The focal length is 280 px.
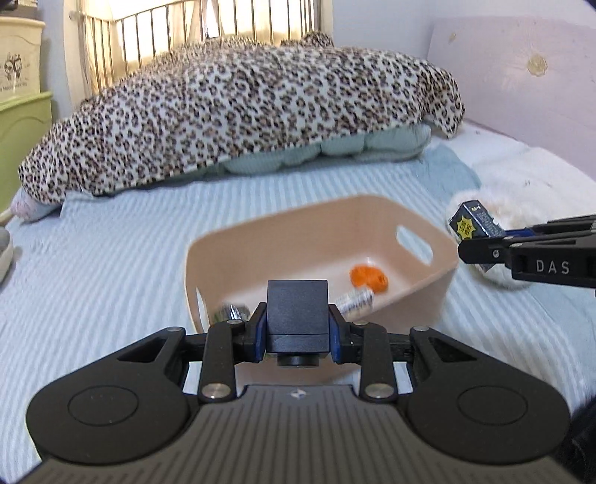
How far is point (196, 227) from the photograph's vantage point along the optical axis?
0.573 metres

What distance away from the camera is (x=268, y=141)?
2.392 feet

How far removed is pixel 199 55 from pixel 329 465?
158.7 cm

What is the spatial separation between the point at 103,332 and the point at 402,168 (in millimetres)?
840

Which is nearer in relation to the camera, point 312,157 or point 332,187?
point 332,187

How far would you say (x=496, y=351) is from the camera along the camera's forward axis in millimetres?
284

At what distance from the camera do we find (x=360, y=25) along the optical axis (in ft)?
3.535

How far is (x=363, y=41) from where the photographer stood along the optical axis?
44.65 inches

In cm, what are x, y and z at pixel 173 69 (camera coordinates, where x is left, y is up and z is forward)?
(42.5, 58.6, 73.9)

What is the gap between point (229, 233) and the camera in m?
0.364

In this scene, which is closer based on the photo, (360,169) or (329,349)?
(329,349)

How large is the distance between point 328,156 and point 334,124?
0.176 metres

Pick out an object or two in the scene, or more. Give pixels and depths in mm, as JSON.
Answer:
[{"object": "leopard-print blanket", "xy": [242, 112], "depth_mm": 677}, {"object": "black box", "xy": [297, 317], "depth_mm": 131}, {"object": "beige plastic bin", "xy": [417, 298], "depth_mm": 253}, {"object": "silvery packet", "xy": [356, 302], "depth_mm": 327}]

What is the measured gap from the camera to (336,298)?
0.398m

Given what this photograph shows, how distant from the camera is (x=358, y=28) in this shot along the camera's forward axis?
1087 mm

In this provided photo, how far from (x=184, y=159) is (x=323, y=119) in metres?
0.406

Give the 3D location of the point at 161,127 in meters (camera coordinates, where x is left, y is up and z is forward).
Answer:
(0.386, 0.322, 0.664)

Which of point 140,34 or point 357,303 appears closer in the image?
point 357,303
